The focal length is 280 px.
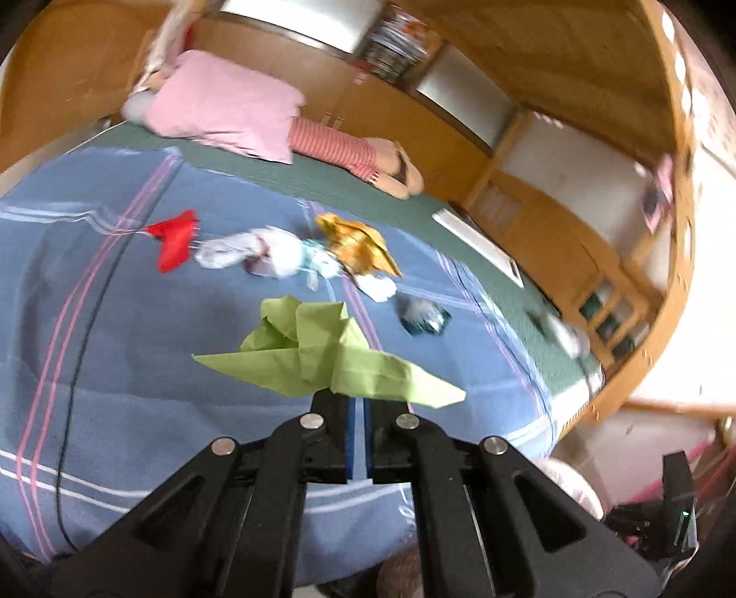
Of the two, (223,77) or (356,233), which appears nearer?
(356,233)

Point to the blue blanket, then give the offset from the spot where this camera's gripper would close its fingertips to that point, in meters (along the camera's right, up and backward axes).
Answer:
[138, 322], offset (-0.202, 0.010, -0.075)

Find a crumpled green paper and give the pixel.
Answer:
(322, 350)

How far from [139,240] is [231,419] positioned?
25.2cm

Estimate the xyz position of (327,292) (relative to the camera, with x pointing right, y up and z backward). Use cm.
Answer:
(-4.0, 0.5, -39.2)

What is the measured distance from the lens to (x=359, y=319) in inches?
14.90

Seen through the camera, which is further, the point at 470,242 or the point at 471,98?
the point at 471,98

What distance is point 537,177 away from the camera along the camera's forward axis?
136.6 cm

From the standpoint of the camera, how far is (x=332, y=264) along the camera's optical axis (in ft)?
1.321

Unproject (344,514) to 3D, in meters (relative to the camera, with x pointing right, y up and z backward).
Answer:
(-0.009, -0.173, -0.175)

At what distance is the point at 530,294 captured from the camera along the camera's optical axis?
3.550ft

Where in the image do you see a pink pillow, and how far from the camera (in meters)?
(221, 106), 0.618 meters

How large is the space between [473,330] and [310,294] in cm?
33.5

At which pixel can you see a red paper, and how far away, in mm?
[175,239], 271 mm

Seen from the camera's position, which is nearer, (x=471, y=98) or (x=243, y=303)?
(x=243, y=303)

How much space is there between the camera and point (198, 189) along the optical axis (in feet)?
1.417

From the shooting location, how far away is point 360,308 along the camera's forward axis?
399 mm

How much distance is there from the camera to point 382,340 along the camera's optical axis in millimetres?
371

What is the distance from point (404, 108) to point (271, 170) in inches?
40.09

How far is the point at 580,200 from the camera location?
1126 millimetres

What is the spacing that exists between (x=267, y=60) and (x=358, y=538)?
5.019 feet

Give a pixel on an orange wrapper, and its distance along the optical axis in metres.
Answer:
(359, 244), 0.374 metres

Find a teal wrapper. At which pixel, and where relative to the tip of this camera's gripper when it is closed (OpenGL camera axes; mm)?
(423, 318), offset (98, 3, -271)
